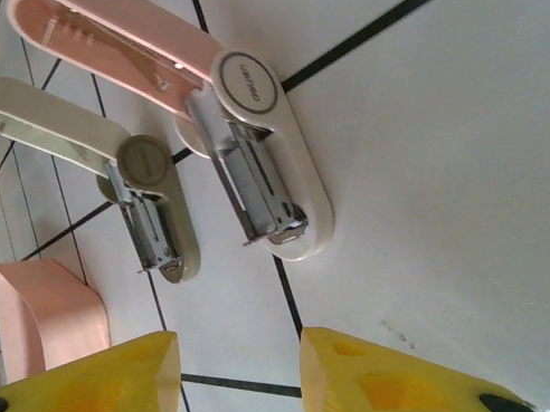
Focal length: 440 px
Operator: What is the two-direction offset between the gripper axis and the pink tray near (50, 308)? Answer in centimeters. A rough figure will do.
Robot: 11 centimetres to the left; 11 centimetres down
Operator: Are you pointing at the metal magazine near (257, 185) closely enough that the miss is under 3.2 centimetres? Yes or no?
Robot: Yes
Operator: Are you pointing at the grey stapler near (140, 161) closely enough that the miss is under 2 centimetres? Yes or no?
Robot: No
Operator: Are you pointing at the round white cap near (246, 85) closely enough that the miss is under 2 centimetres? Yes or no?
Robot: No
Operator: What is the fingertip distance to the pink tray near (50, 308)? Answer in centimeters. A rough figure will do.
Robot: ~21 centimetres
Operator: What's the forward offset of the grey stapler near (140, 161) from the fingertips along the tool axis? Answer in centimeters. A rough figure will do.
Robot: ~10 centimetres
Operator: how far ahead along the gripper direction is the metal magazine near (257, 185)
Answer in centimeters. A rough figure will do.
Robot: ~5 centimetres
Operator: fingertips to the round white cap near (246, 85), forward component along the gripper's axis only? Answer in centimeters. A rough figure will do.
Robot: ~6 centimetres
